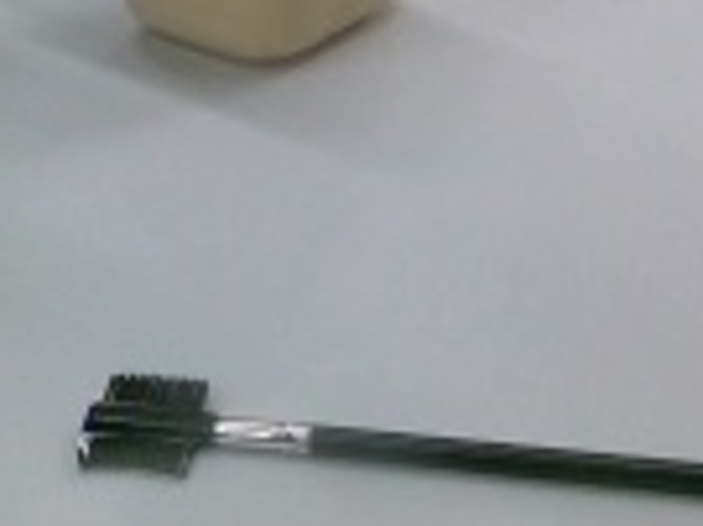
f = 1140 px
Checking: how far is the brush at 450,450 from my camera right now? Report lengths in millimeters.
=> It's 237 millimeters away.
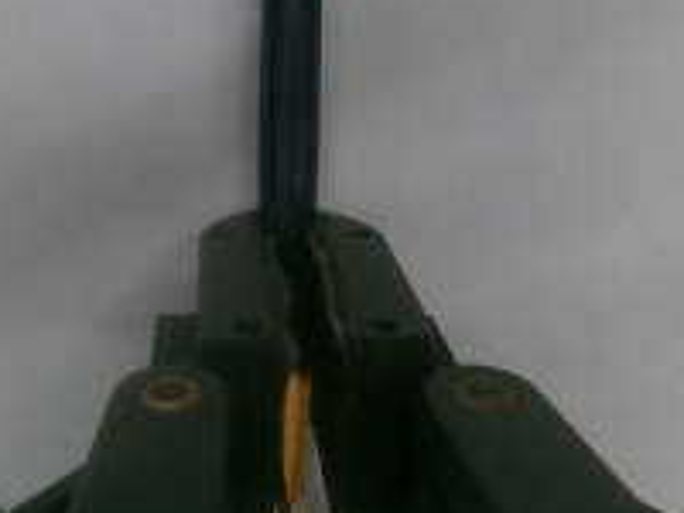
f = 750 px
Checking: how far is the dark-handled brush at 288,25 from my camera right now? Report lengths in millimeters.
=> It's 94 millimeters away.
